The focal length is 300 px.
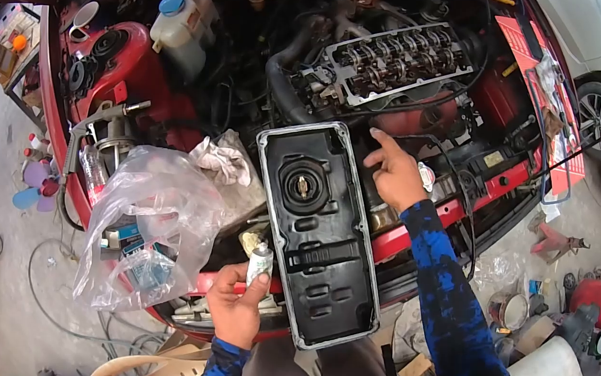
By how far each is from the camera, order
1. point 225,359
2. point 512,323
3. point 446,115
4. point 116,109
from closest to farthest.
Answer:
point 225,359
point 116,109
point 446,115
point 512,323

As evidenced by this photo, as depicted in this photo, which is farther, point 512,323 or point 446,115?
point 512,323

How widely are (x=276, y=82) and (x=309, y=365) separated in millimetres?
1171

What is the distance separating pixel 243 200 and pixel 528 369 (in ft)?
4.682

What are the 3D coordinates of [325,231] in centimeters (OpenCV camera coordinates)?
(4.7, 7.9, 53.7)

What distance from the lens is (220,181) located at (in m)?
0.523

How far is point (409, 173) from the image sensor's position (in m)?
0.415

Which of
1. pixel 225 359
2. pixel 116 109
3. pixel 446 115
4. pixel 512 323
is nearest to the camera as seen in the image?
pixel 225 359

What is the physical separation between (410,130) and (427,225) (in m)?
0.414

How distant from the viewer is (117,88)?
20.65 inches

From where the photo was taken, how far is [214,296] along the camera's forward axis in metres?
0.364

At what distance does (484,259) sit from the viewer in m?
1.358

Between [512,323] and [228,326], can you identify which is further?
[512,323]

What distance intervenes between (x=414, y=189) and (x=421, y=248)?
0.085 meters

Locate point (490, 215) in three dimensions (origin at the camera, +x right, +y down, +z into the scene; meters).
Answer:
(0.544, 0.060, 0.715)

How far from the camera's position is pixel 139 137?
566mm

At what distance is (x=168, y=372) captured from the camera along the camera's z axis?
792 millimetres

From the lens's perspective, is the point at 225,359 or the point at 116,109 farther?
the point at 116,109

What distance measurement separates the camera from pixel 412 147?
747 millimetres

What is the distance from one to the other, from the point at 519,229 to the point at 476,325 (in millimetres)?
1461

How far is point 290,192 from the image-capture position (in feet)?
1.841

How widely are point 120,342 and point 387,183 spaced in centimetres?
142.9

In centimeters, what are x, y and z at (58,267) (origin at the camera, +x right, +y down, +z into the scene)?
(-130.9, 36.9, 115.3)
